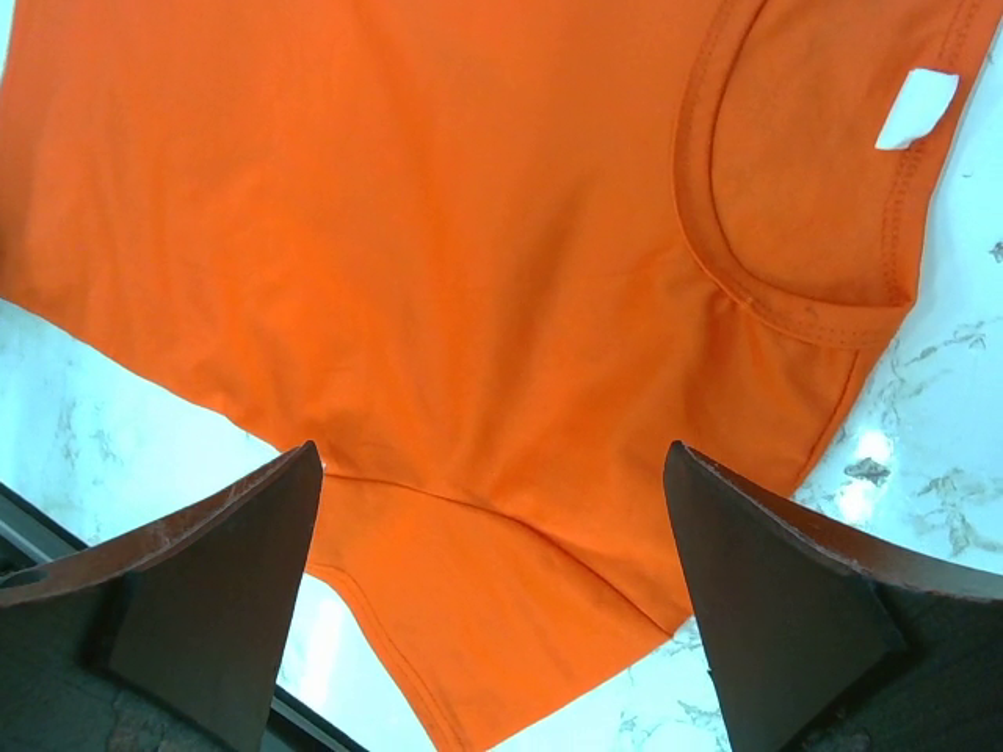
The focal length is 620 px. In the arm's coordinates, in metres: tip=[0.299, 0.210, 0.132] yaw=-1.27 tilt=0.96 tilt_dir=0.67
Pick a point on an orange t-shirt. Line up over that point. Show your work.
Orange t-shirt: at (492, 249)
Going straight down, the gripper lands at: (618, 429)
Gap right in the image: about -0.055 m
Gap up in the image: about 0.078 m
Image right, in the arm's axes = (cos(yaw), sin(yaw)) = (cos(-1.27), sin(-1.27)) = (0.296, -0.955)
Image up, in the arm's axes = (-sin(yaw), cos(yaw)) = (0.955, 0.296)
Move = gap right * image right + gap up * image up = -0.055 * (0.296, -0.955) + 0.078 * (0.955, 0.296) = (0.058, 0.076) m
Target = tip + move = (0.299, 0.210) + (0.058, 0.076) = (0.357, 0.286) m
Distance to move = sqrt(0.058^2 + 0.076^2) = 0.096 m
Lined up already (within 0.02 m)? 0.096 >= 0.02, so no
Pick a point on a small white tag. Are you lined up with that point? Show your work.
Small white tag: at (925, 97)
Going straight down, the gripper lands at: (618, 429)
Gap right in the image: about 0.104 m
Gap up in the image: about 0.110 m
Image right, in the arm's axes = (cos(yaw), sin(yaw)) = (cos(-1.27), sin(-1.27)) = (0.296, -0.955)
Image up, in the arm's axes = (-sin(yaw), cos(yaw)) = (0.955, 0.296)
Move = gap right * image right + gap up * image up = 0.104 * (0.296, -0.955) + 0.110 * (0.955, 0.296) = (0.136, -0.067) m
Target = tip + move = (0.299, 0.210) + (0.136, -0.067) = (0.435, 0.143) m
Distance to move = sqrt(0.136^2 + (-0.067)^2) = 0.152 m
Lined up (within 0.02 m)? 0.152 >= 0.02, so no
